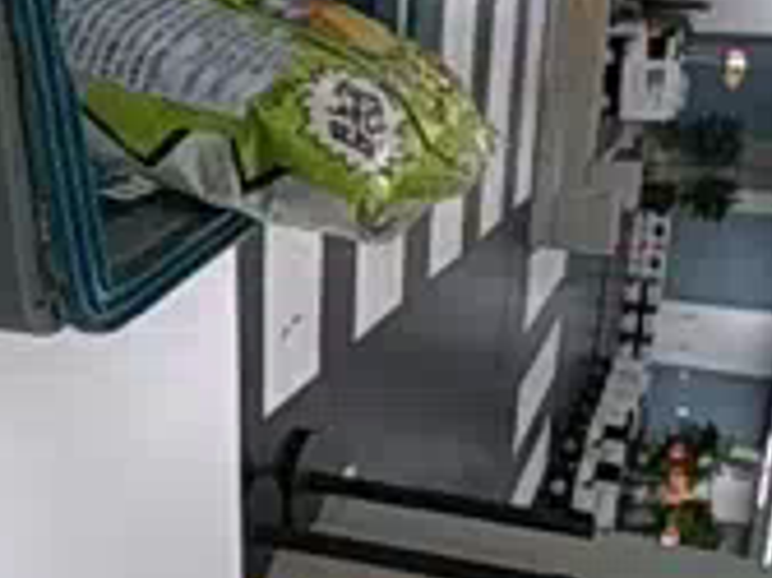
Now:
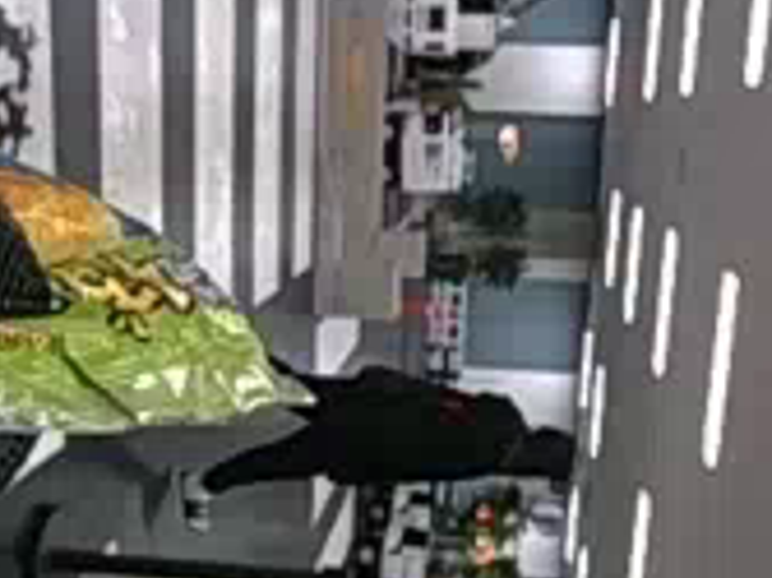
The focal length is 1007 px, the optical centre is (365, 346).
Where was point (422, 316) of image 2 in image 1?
[627, 248]
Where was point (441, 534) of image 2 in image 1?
[633, 470]
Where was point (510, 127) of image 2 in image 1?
[737, 51]
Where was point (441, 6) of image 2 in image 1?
out of view
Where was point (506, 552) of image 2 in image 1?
[699, 494]
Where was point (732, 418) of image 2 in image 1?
out of view
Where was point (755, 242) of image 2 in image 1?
out of view
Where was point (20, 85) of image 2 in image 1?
hidden
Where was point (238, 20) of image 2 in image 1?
out of view
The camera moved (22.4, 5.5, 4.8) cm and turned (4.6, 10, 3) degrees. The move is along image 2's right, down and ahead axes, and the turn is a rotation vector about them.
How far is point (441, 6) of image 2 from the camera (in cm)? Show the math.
Same point in image 1: out of view, so can't triangulate
Depth by eye ≈ 882.5 cm
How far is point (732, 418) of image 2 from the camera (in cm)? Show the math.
Same point in image 1: out of view, so can't triangulate
Depth by eye ≈ 599.1 cm
